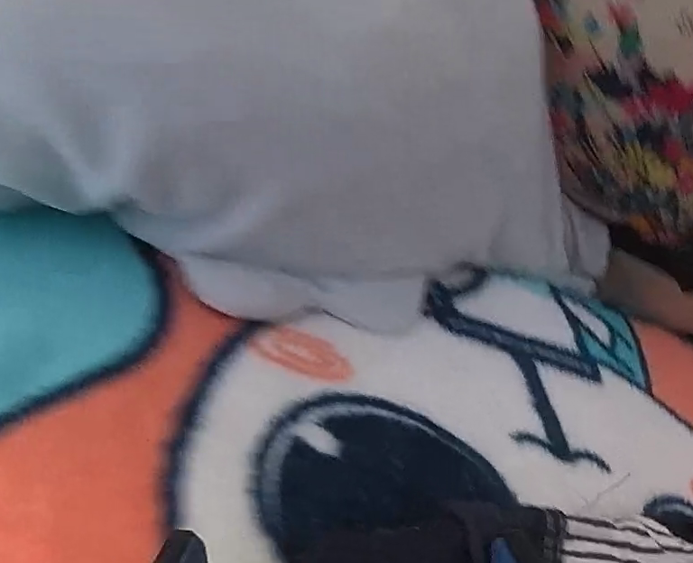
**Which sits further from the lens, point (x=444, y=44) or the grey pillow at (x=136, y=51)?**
Point (x=444, y=44)

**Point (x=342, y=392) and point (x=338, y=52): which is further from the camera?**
Point (x=342, y=392)

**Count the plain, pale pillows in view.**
One pillow

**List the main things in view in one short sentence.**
There is a plain pale pillow, a cartoon-print blanket, a multicoloured patterned item and some dark and striped fabric.

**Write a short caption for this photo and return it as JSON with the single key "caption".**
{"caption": "A pale pillow resting on a colourful cartoon-print blanket"}

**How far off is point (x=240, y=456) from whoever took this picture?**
Roughly 15.8 centimeters

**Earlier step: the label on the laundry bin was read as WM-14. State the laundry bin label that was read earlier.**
WM-14

